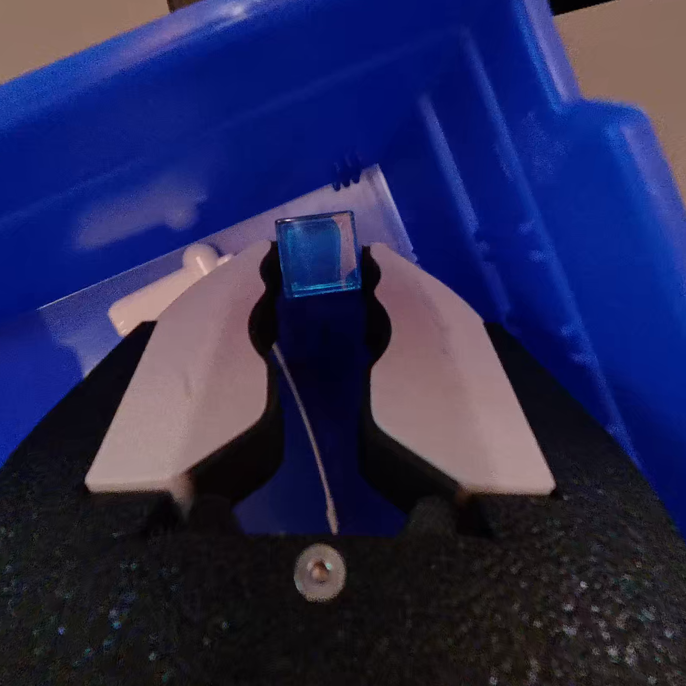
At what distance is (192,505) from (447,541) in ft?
0.12

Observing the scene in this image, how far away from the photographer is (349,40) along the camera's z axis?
0.06 m

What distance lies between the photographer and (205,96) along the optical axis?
63 mm

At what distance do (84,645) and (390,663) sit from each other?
0.03 m

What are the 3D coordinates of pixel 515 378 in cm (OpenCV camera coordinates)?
(3.2, 0.5, 8.3)

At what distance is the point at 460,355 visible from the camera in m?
0.09

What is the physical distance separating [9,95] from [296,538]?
6.9 centimetres

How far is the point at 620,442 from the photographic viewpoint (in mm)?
94

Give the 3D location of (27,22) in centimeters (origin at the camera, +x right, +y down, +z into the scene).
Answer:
(-11.6, -11.7, 13.3)

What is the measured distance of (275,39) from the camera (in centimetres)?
5.6

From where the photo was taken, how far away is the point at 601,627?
0.05 metres

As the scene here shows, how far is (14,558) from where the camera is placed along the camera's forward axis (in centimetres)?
5.6

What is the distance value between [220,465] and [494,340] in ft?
0.19

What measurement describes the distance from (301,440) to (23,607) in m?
0.12

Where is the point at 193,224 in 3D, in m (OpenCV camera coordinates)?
(-0.048, -0.039, 0.129)

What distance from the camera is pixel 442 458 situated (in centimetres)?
7.0

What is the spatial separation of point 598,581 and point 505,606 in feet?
0.05

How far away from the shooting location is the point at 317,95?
7.9 cm
